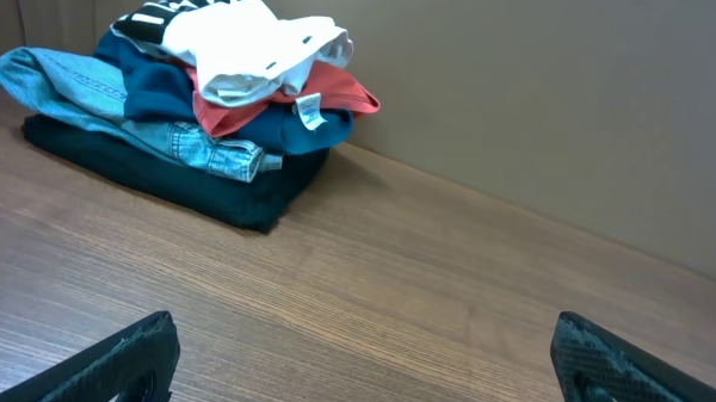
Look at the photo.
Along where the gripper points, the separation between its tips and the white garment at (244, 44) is 331 mm.
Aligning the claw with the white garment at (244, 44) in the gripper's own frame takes 122 mm left and 37 mm up.
